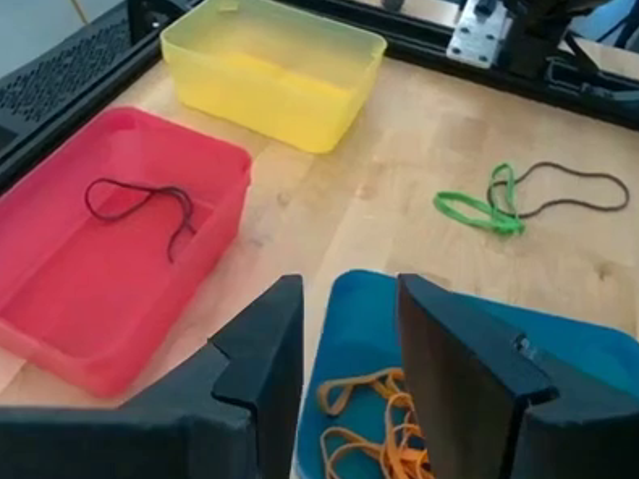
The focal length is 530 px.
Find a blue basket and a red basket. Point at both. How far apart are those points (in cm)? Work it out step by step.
Blue basket: pixel (356, 350), depth ≈ 34.8 cm
Red basket: pixel (62, 280), depth ≈ 36.8 cm
Offset in the image plane ≈ 21.0 cm
Depth offset = 36.8 - 34.8 = 2.0 cm
Straight-line distance = √(offset in the image plane² + depth offset²) = √(21.0² + 2.0²) = 21.1 cm
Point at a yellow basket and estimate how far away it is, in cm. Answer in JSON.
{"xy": [291, 65], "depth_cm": 56.5}
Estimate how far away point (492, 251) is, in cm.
42.2
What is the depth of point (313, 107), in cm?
44.9
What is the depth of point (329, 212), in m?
0.436
